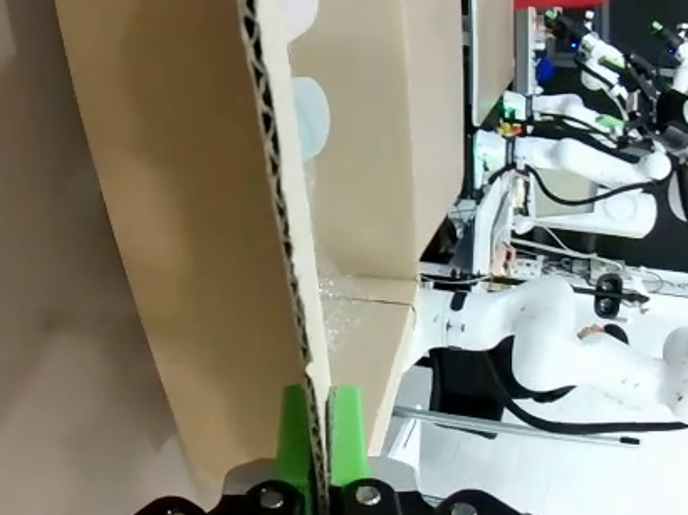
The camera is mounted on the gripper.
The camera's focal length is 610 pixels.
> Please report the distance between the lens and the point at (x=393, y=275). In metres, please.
Looks like 0.494 metres.
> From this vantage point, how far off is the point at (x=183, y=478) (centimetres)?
I'd estimate 37.7 centimetres.
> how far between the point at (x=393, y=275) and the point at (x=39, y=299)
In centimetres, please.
Around 30.1 centimetres, point to point.
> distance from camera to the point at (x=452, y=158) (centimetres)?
It's roughly 110.0 centimetres from the lens.
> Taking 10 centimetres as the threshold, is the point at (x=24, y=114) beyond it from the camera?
yes
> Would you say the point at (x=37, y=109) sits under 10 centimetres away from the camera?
no
